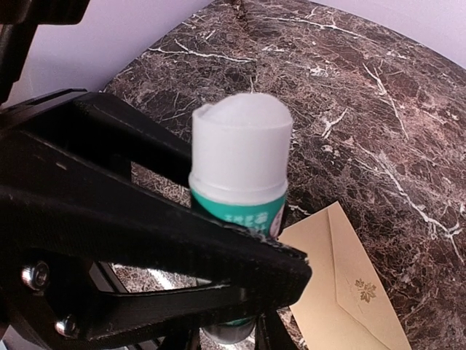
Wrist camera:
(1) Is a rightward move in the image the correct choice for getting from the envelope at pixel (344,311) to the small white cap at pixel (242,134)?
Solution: no
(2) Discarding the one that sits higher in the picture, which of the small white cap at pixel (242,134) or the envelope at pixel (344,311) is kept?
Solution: the envelope
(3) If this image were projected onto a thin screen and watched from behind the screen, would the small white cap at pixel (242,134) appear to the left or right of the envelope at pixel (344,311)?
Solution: right
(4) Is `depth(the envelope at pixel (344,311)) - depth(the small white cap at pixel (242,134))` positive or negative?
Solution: positive
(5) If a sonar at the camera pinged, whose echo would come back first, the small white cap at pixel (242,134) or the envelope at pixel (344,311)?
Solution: the small white cap
